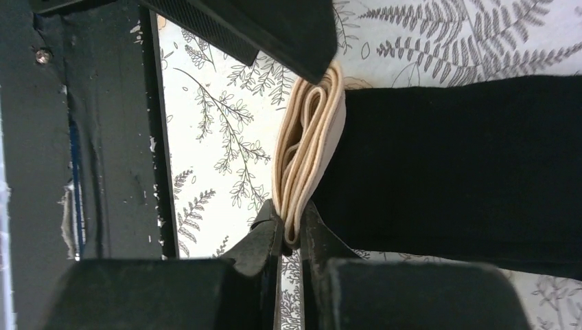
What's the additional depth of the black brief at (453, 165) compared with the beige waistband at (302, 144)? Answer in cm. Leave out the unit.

3.0

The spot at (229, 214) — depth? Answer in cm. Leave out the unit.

17.8

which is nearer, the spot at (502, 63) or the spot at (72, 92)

spot at (502, 63)

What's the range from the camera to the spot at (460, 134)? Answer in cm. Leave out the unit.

14.6

